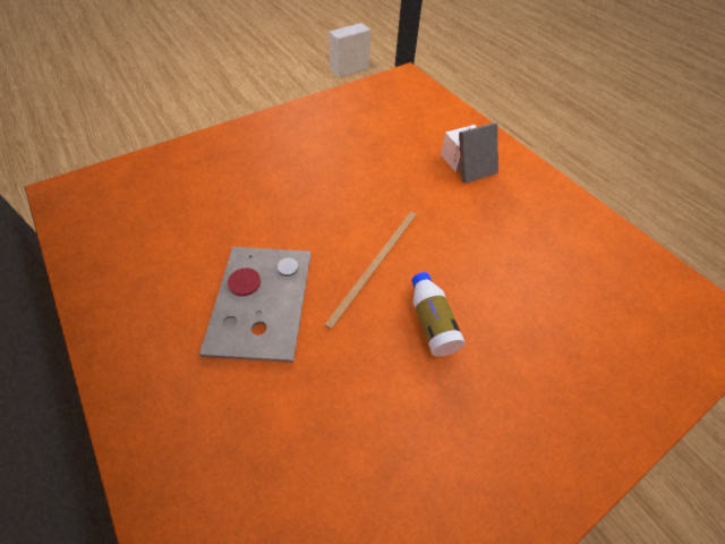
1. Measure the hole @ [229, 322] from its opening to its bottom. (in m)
~0.005 metres
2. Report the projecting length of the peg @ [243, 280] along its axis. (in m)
~0.007 metres
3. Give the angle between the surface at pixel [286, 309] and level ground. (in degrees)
~0 deg
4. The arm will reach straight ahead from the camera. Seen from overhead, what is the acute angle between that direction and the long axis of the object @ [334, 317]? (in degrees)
~29 deg
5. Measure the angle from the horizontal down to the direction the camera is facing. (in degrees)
~54 deg
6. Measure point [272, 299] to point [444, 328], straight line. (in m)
~0.268 metres
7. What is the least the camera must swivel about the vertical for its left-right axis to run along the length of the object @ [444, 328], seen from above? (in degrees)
~76 deg
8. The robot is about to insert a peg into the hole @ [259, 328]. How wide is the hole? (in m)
~0.024 metres
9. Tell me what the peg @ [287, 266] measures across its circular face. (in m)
~0.034 metres
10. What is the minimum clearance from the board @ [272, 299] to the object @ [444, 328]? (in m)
~0.171 metres
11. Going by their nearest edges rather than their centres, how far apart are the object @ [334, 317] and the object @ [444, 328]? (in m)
~0.068 metres
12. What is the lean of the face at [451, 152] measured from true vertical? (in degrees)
~0 deg
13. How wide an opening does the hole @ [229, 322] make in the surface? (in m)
~0.022 metres
